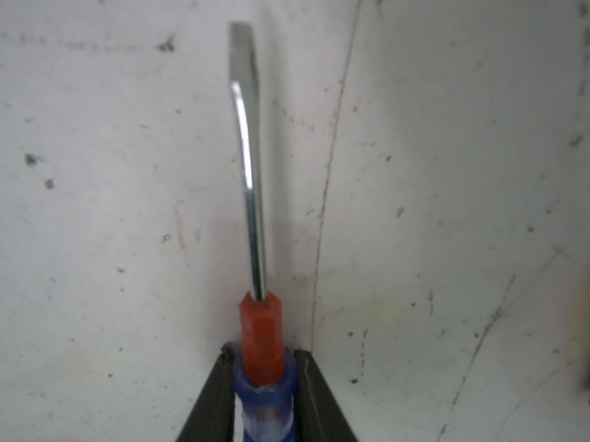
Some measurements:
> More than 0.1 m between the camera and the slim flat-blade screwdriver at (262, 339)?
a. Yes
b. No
b
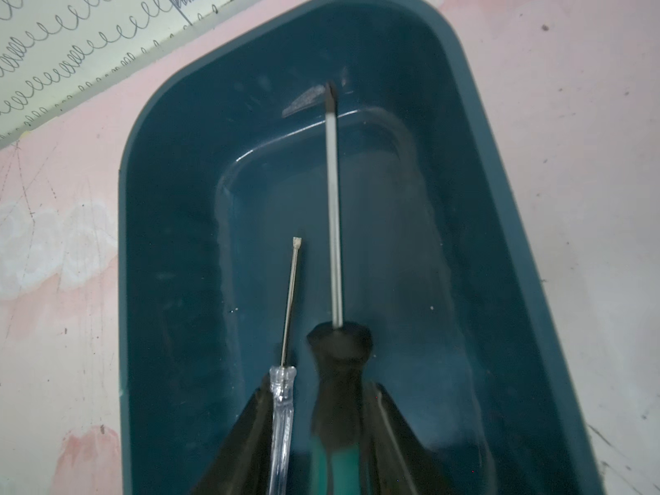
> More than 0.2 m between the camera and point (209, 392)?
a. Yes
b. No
b
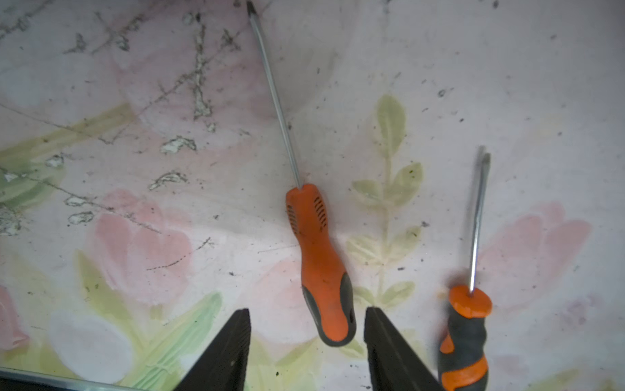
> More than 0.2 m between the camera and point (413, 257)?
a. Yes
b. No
b
